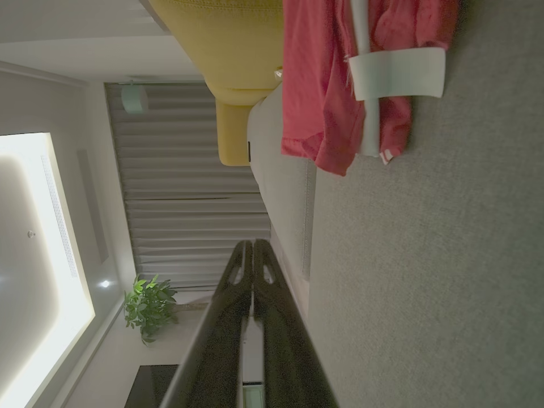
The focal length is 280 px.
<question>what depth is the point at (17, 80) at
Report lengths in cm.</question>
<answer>I'd say 229.9cm.</answer>
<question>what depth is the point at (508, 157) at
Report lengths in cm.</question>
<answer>I'd say 12.7cm.</answer>
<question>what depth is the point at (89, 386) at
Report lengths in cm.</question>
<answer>I'd say 253.9cm.</answer>
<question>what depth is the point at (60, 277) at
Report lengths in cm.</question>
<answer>I'd say 257.2cm.</answer>
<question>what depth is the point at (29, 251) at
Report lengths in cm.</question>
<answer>I'd say 226.5cm.</answer>
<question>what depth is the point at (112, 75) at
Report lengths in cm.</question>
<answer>I'd say 292.7cm.</answer>
